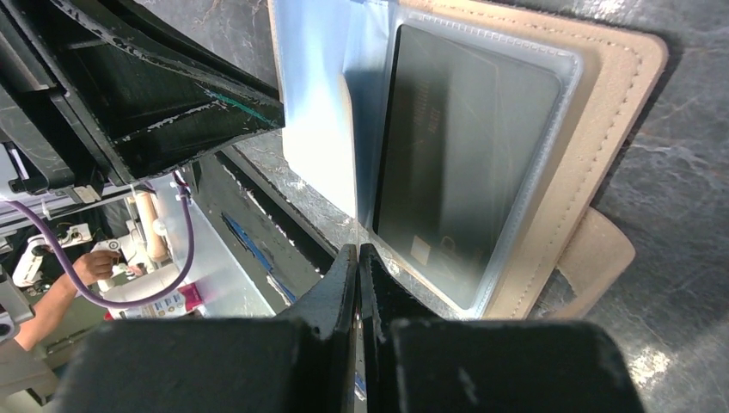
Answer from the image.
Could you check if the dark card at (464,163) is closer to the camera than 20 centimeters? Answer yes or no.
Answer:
Yes.
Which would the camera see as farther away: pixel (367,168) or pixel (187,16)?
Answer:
Pixel (187,16).
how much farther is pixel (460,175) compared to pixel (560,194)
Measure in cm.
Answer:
2.2 centimeters.
